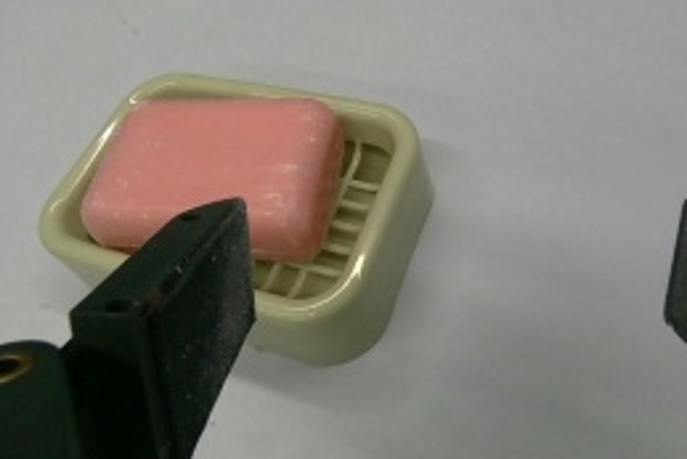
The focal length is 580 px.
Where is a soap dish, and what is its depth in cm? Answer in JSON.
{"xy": [324, 298], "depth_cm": 16.6}
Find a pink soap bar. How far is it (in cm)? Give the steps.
Position in the image: (197, 152)
Endpoints: (98, 168), (337, 182)
Span in the image = sqrt((337 - 98)^2 + (182 - 168)^2) = 239 px
Real span: about 7.7 cm
Depth = focal length * real span / span in the image = 580 * 7.7 / 239 = 18.7 cm
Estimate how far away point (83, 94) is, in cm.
27.9
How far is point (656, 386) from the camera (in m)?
0.172
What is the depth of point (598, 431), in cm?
16.8
